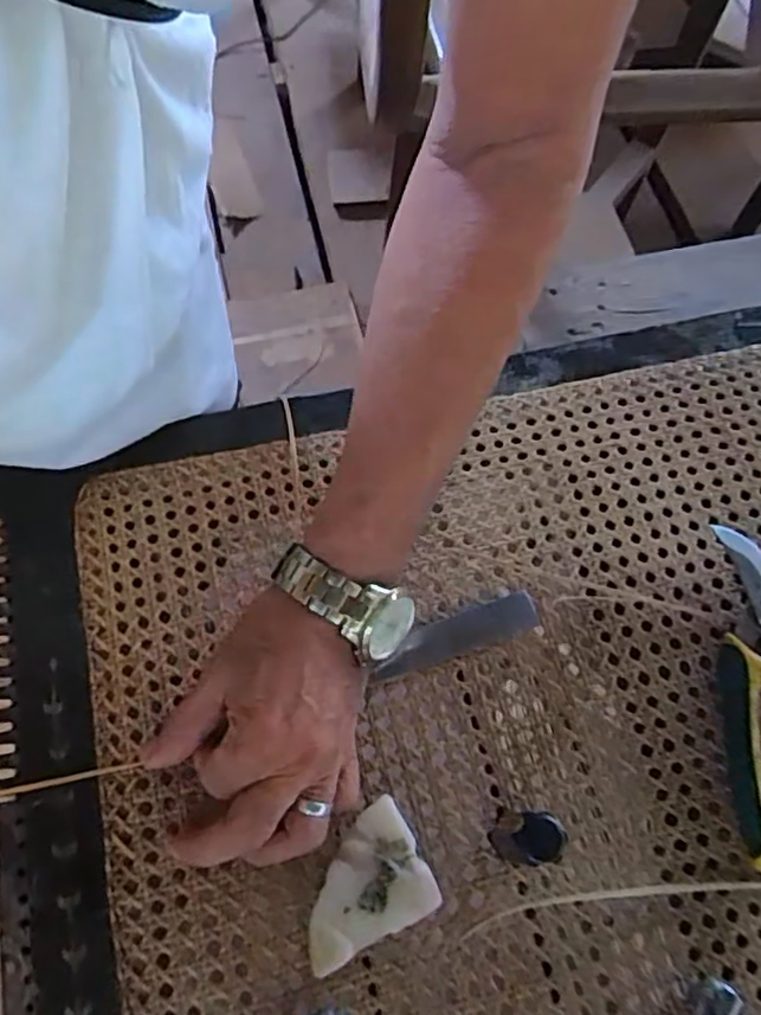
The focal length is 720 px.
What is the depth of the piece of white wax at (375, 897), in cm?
36.9
